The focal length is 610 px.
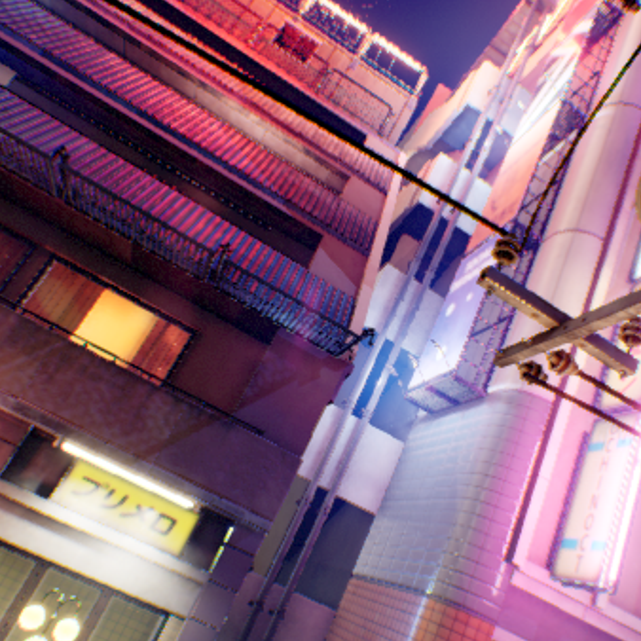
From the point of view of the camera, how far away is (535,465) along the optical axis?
38.4ft

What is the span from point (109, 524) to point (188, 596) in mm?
1656

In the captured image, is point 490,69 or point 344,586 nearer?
point 344,586

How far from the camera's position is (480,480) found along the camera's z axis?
11.8 m

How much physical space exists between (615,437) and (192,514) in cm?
793

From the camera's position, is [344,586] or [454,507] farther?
[344,586]

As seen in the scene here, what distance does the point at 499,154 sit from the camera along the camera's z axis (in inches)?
903

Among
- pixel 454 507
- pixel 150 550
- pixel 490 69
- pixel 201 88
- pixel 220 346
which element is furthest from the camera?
pixel 490 69

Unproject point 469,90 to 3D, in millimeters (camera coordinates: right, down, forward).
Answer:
(5363, -8115, 21511)

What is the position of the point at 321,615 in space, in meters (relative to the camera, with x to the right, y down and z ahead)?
(0.07, 7.27, 14.62)

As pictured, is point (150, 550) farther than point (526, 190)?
No

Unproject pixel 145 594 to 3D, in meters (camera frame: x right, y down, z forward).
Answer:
(-2.62, 4.18, 9.32)

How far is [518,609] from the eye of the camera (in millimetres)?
10897

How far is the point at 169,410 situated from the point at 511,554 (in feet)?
22.1

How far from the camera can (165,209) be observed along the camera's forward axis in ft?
36.0

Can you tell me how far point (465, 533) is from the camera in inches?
447

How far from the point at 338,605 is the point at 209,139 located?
1143 centimetres

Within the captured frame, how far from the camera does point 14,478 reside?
9507mm

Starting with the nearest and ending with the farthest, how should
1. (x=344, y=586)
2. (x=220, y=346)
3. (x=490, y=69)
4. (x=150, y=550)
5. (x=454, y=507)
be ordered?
1. (x=150, y=550)
2. (x=220, y=346)
3. (x=454, y=507)
4. (x=344, y=586)
5. (x=490, y=69)

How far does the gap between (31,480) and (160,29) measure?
8.34m

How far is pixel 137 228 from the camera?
10.2 m

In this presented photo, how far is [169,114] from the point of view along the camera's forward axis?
44.5 ft

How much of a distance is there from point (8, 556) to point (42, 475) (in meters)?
3.29
